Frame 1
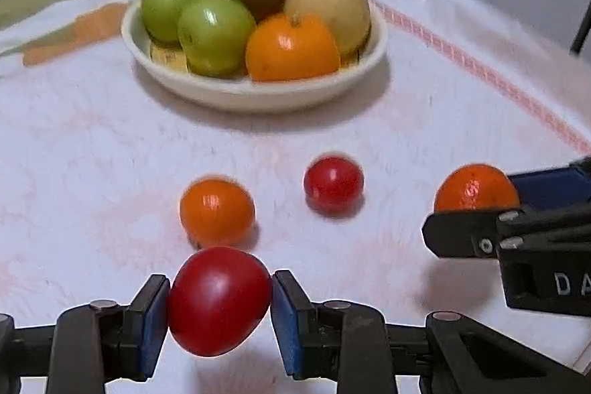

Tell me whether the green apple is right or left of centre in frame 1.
Left.

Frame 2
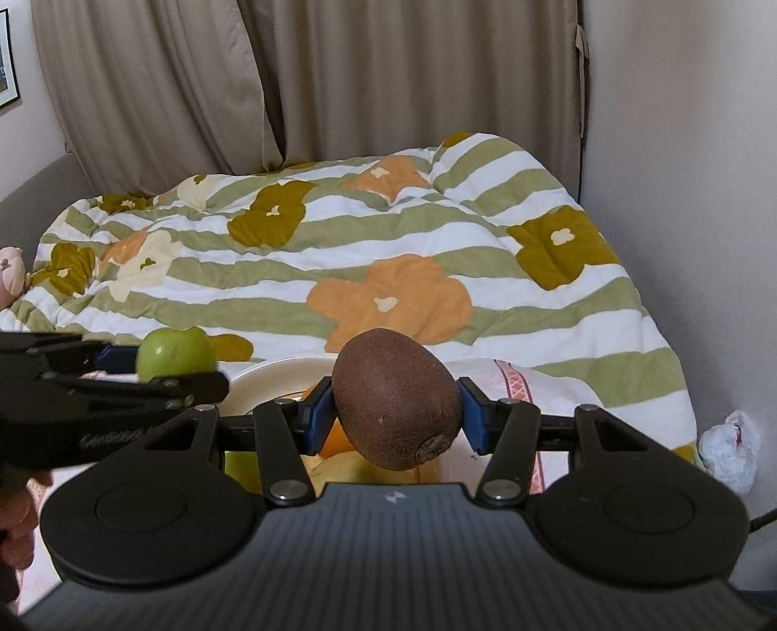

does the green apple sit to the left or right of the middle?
Left.

